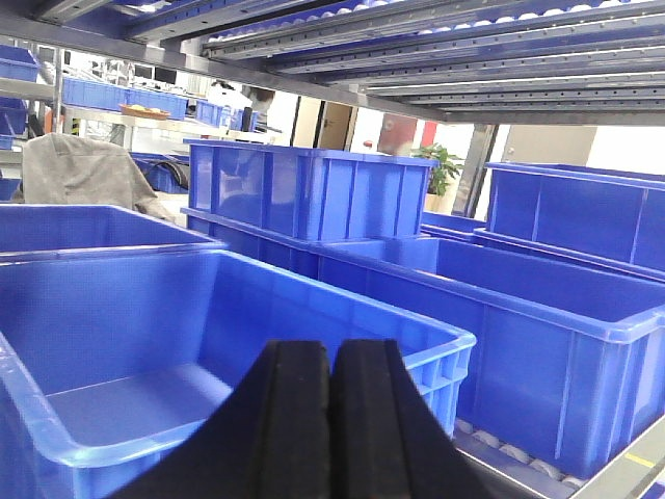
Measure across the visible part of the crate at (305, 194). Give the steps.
Physical size ~ 15.1 cm
Endpoints: (302, 238), (310, 148)
Apparent size = sqrt((310 - 302)**2 + (238 - 148)**2) = 90 px
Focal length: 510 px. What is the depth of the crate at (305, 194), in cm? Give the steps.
Distance from the camera = focal length * physical size / apparent size = 510 * 15.1 / 90 = 85.6 cm
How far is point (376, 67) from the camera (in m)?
1.071
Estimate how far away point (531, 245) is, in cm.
103.1
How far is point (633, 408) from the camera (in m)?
0.562
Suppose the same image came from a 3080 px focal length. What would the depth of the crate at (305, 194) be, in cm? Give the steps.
Distance from the camera = focal length * physical size / apparent size = 3080 * 15.1 / 90 = 516.8 cm
